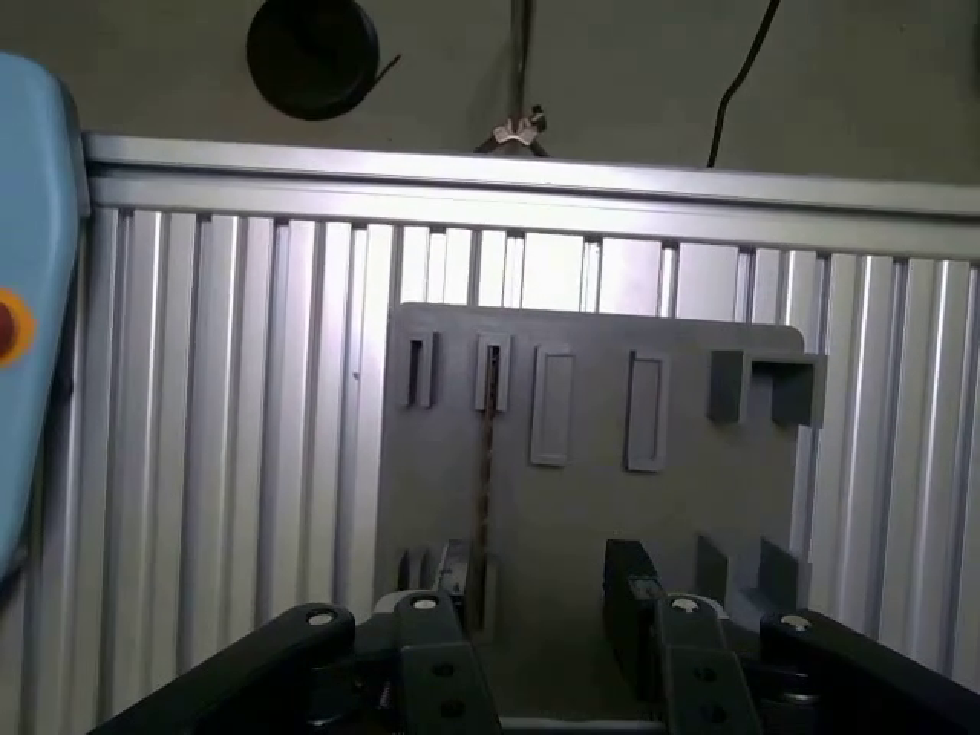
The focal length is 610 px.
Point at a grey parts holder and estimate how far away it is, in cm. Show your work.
Position in the image: (610, 450)
Opposite edges: (378, 504), (789, 529)
Apparent size = √((789 - 378)² + (529 - 504)²) = 412 px
Physical size ≈ 20.7 cm
Distance = focal length × physical size / apparent size = 610 × 20.7 / 412 = 30.6 cm
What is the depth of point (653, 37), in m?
1.083
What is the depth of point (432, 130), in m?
1.092
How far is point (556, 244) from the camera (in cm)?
30.6
